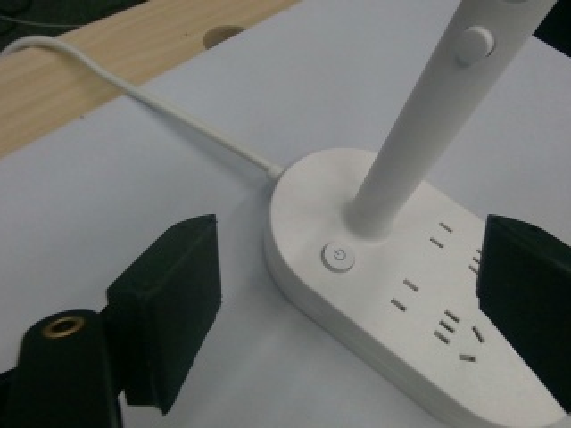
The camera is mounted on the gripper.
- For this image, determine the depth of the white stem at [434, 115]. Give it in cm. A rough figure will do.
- 13 cm
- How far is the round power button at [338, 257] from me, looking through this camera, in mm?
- 185 mm
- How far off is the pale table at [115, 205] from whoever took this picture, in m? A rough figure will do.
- 0.21 m
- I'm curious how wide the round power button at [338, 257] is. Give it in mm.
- 16 mm
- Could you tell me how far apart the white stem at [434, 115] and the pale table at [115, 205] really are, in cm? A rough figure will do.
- 17 cm
